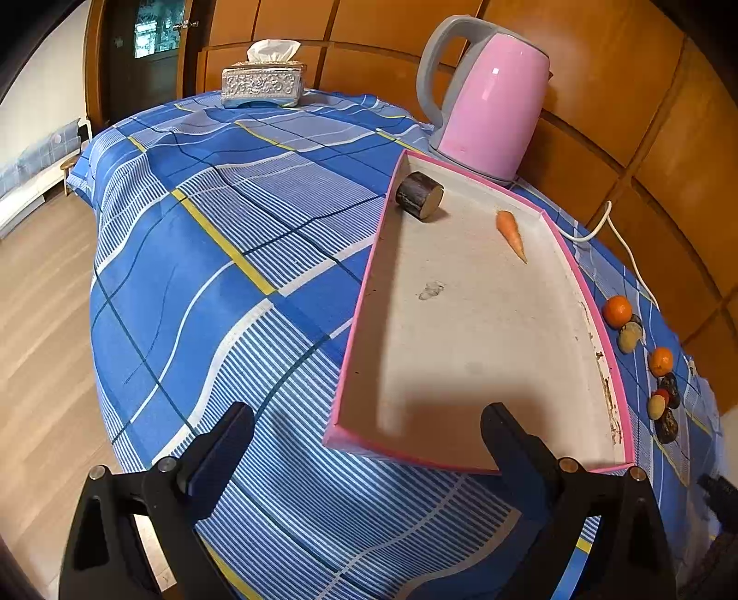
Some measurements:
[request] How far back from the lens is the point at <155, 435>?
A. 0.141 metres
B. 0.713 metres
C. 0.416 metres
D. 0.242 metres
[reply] A
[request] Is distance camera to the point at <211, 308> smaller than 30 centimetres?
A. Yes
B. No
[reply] A
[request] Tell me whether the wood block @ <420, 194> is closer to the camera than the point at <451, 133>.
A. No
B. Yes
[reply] B
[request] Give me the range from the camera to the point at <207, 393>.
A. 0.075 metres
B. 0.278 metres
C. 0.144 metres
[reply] C
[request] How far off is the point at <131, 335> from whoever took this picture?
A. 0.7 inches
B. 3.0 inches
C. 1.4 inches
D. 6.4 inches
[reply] D
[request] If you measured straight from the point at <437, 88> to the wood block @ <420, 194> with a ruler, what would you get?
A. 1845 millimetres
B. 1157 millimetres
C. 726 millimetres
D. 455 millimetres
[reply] D
